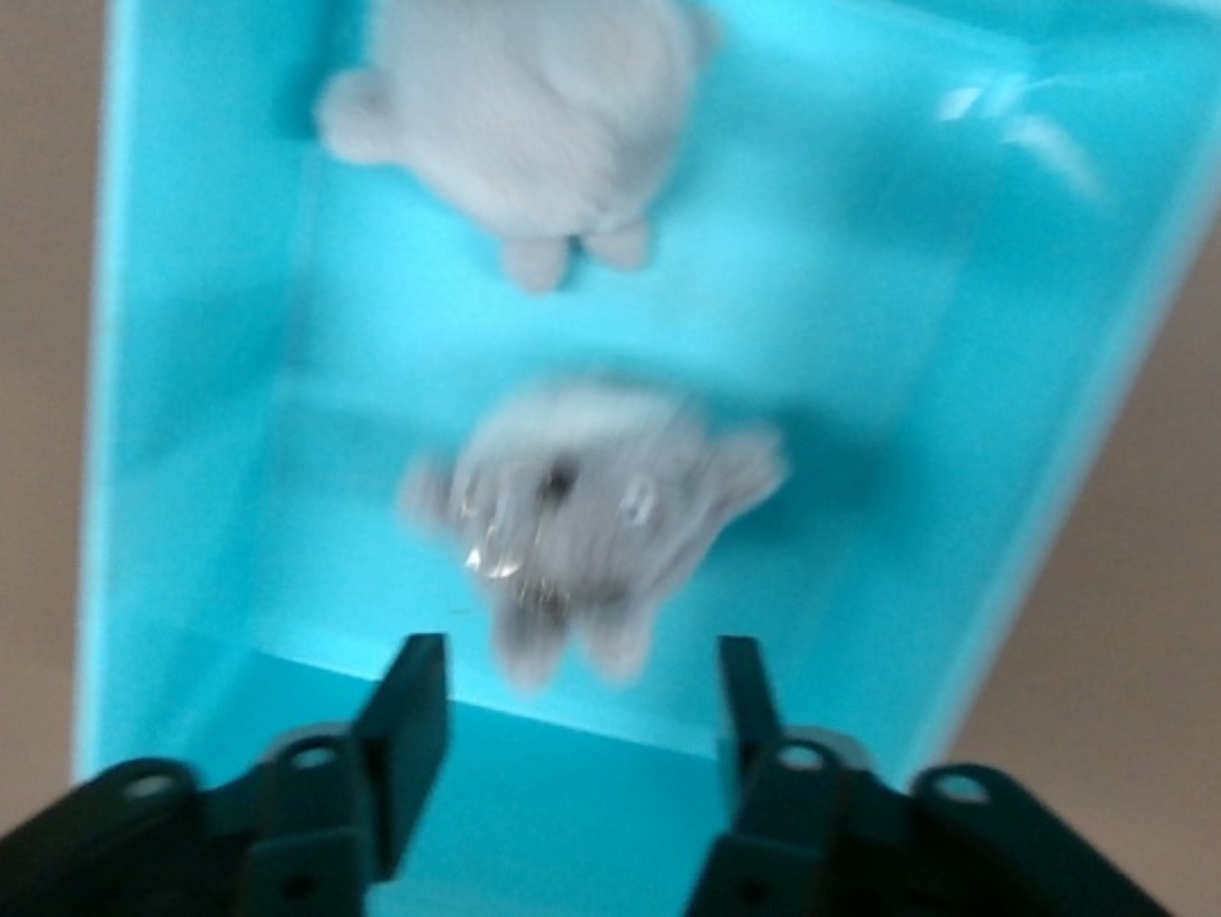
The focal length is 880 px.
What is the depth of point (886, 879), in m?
0.103
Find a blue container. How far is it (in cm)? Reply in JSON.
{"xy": [972, 123], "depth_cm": 28.7}
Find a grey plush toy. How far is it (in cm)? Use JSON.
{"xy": [588, 495], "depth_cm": 27.9}
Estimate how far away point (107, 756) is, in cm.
27.8
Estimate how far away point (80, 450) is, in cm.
34.0
